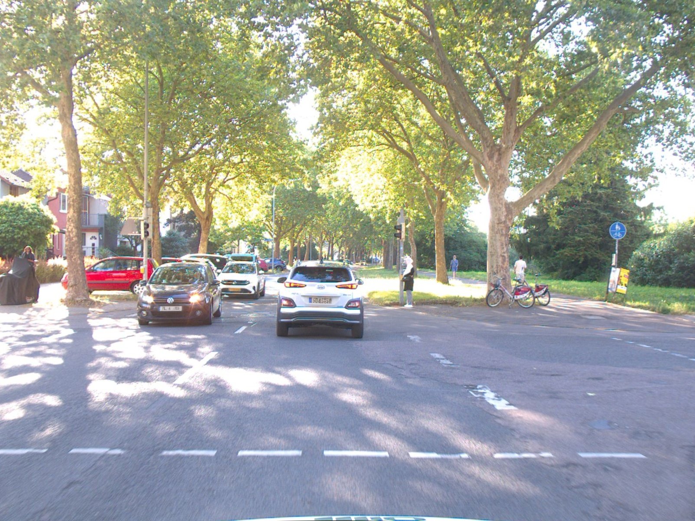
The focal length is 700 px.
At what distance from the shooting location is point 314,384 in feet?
29.6

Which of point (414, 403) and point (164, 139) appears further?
point (164, 139)

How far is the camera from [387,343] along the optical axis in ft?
45.0

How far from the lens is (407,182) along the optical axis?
144 feet

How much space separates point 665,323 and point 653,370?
385 inches

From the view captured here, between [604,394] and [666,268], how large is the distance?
126 feet

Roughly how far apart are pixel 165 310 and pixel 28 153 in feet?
65.6

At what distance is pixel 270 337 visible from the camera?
14501mm

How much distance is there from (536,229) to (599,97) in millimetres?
37833

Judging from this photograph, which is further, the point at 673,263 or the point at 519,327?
the point at 673,263

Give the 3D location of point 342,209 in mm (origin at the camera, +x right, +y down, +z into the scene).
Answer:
(-439, -4687, 67420)

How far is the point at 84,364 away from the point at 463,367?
571cm

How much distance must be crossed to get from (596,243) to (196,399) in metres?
53.1

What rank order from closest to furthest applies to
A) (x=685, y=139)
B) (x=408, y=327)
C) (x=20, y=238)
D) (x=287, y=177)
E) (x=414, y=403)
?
(x=414, y=403), (x=408, y=327), (x=685, y=139), (x=20, y=238), (x=287, y=177)

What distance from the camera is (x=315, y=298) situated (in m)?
13.7

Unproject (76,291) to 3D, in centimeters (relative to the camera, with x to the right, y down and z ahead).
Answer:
(-914, 100, 2348)

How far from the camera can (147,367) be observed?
1025 centimetres

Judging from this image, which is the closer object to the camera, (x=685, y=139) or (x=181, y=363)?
(x=181, y=363)

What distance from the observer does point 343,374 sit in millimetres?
9909

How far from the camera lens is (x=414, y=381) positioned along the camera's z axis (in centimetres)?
943

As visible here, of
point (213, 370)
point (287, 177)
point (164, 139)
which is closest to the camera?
point (213, 370)

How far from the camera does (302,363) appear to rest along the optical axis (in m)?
10.8

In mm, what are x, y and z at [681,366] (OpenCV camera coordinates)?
(5309, 1609, 11281)
